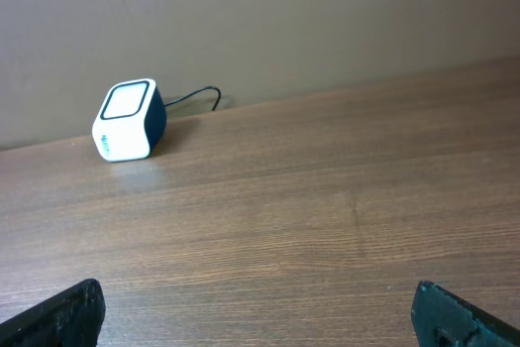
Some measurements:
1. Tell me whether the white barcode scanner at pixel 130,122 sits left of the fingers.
yep
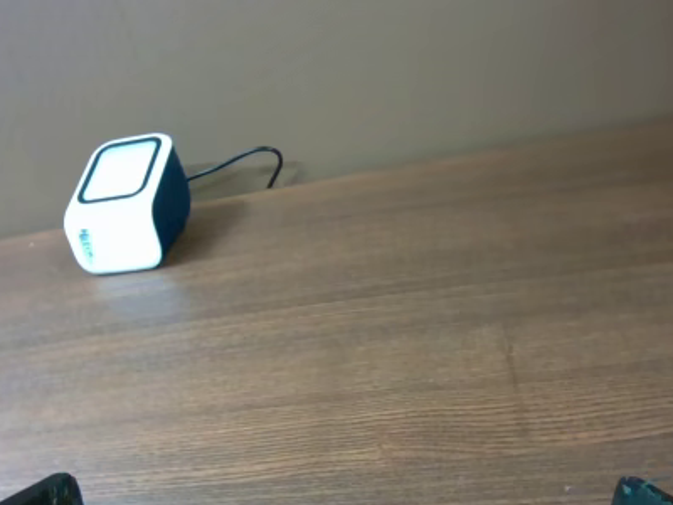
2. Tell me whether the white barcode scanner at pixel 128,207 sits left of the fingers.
yep
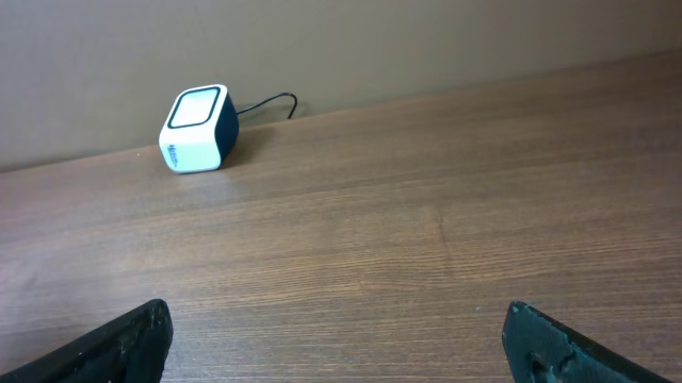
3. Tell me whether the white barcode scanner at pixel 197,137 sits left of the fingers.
yep
